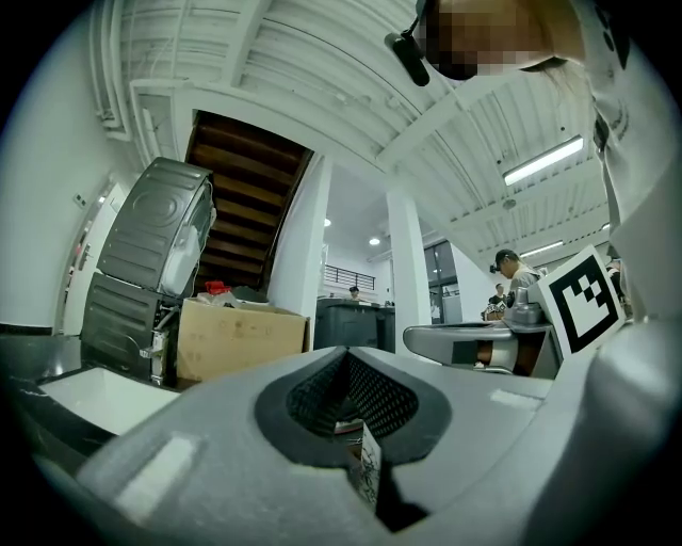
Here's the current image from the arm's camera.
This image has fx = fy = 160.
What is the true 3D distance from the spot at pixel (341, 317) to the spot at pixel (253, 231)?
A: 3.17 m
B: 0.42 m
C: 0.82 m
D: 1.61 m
D
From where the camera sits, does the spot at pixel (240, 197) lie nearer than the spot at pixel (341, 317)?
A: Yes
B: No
B
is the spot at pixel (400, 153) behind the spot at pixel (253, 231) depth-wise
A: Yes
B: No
B
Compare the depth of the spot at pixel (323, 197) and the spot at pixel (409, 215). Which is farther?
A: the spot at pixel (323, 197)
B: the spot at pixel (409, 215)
B
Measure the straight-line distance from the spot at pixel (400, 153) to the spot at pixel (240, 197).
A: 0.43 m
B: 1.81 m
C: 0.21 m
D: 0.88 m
B
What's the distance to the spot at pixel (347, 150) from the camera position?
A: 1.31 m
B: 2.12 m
A
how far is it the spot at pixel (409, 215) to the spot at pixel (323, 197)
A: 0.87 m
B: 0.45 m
A
